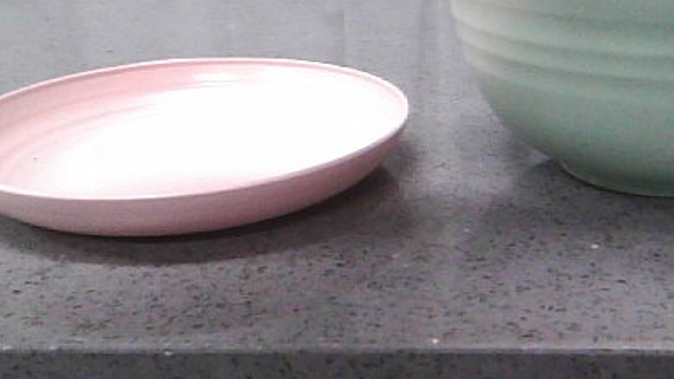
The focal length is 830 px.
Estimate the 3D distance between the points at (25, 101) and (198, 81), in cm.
8.9
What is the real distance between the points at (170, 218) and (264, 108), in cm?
17.6
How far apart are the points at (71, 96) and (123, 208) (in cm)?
17.4
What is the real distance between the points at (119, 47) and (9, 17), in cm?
10.9
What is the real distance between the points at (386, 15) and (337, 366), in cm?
64.2
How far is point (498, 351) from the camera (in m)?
0.251
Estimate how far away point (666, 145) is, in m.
0.301
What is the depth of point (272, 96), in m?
0.456
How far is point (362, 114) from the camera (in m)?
0.425
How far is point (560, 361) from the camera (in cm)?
25.0
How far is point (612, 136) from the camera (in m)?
0.305
